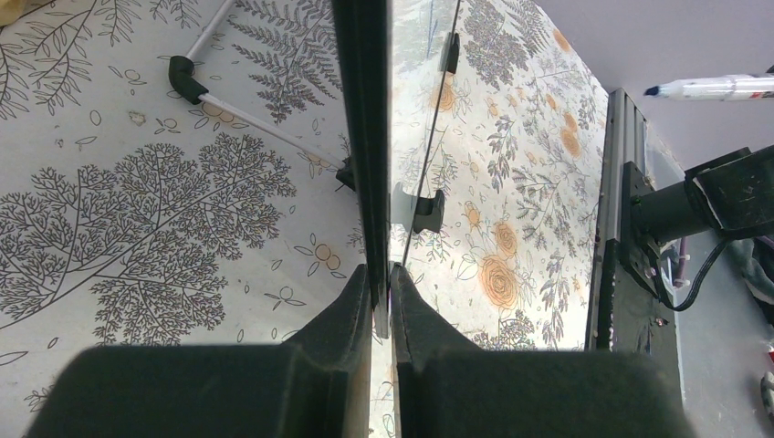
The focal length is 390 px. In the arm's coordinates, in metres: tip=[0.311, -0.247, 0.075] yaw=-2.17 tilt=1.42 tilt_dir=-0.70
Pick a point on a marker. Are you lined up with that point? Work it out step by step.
Marker: pixel (735, 87)
Going straight down, the gripper lands at: (310, 313)
Gap right in the image ~ 0.090 m
Gap up in the image ~ 0.061 m
Image right, in the arm's axes = (cos(yaw), sin(yaw)) = (cos(-2.17), sin(-2.17)) = (-0.564, -0.826)
Image up, in the arm's axes = (-sin(yaw), cos(yaw)) = (0.826, -0.564)
Move = gap right * image right + gap up * image up = 0.090 * (-0.564, -0.826) + 0.061 * (0.826, -0.564) = (0.000, -0.109) m
Goal = tip + move = (0.311, -0.247) + (0.000, -0.109) = (0.311, -0.356) m
Distance to move = sqrt(0.000**2 + (-0.109)**2) = 0.109 m
Lined up (within 0.02 m)? 0.109 >= 0.02, so no
